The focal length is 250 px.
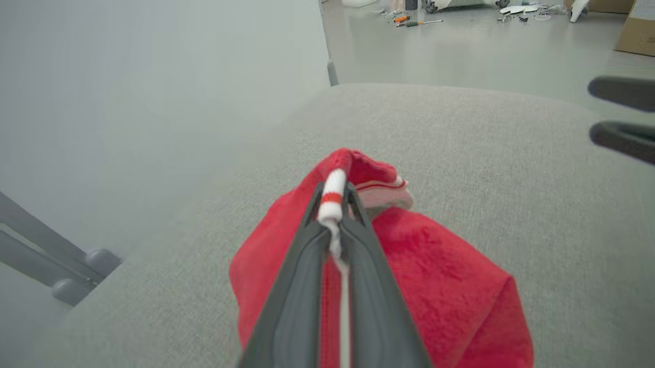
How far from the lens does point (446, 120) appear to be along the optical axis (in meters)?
0.356

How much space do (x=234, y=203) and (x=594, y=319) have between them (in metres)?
0.344

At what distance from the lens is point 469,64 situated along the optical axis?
148.1 cm

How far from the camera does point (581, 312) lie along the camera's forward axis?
17.1 cm

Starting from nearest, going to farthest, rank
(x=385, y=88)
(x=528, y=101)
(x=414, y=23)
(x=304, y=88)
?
(x=528, y=101) → (x=385, y=88) → (x=304, y=88) → (x=414, y=23)

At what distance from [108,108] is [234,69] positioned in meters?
0.306

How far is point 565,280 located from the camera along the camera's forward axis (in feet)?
0.611

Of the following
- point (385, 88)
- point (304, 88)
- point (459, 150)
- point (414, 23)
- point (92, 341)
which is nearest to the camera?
point (92, 341)

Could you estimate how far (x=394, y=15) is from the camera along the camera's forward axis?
2472mm

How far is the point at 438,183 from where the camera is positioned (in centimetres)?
27.0

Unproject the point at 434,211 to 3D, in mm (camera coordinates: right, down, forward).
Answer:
(105, 34, 244)

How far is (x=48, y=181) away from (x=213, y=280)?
42.1 centimetres

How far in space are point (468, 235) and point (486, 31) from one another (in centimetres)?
216.2

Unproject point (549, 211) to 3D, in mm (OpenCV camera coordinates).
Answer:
(210, 32, 229)

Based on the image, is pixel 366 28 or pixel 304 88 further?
pixel 366 28

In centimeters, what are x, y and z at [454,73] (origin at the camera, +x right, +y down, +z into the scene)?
(74.0, -60.1, 143.6)

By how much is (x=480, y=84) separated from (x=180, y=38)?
137.8cm

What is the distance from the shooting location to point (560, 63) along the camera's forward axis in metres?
1.286

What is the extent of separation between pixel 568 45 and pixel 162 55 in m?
2.053

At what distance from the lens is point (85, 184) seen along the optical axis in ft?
1.485

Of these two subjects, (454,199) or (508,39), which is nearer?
(454,199)

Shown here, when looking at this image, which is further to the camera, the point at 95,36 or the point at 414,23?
the point at 414,23

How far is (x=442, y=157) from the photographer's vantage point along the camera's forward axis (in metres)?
0.299
